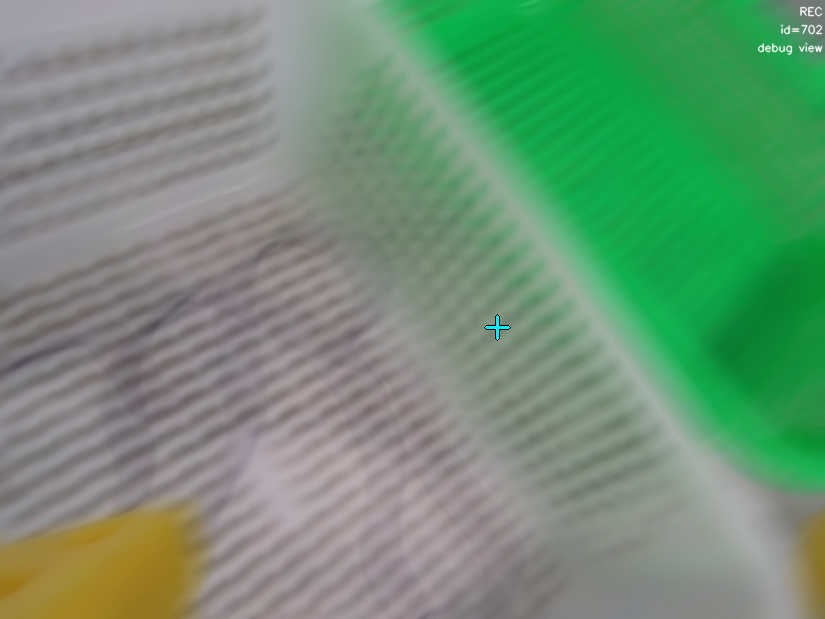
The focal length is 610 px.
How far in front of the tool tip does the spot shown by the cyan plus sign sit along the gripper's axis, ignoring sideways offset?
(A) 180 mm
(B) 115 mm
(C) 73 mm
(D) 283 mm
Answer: (A)
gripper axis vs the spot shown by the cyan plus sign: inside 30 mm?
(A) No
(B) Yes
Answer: (A)
